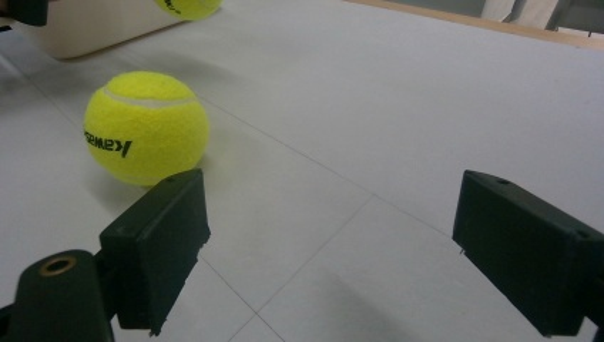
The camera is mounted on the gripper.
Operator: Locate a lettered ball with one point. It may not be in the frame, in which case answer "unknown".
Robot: <146, 127>
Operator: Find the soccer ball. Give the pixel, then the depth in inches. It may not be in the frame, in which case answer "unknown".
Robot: unknown
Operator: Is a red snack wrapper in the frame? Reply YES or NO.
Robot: NO
